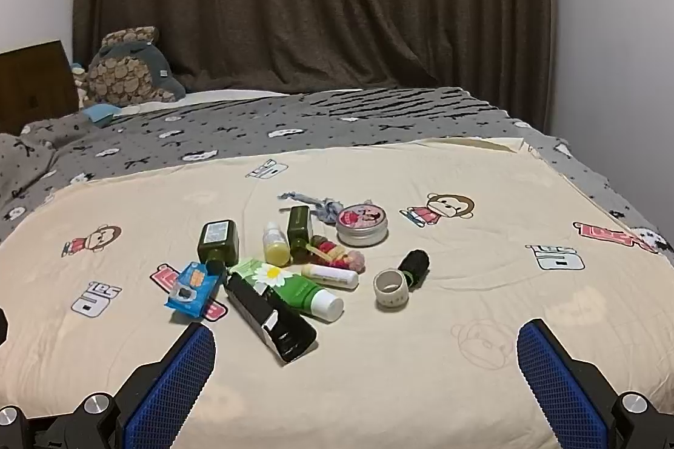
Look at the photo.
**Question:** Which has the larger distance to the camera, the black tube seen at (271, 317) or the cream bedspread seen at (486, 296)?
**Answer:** the cream bedspread

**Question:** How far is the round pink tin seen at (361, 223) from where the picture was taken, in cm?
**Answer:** 47.8 centimeters

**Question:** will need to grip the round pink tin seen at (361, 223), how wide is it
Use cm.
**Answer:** 6.7 centimeters

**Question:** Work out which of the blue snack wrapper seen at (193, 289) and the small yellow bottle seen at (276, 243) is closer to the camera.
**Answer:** the blue snack wrapper

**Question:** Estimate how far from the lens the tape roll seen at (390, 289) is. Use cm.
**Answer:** 37.9 centimeters

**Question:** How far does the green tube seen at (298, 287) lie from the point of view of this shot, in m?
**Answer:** 0.389 meters

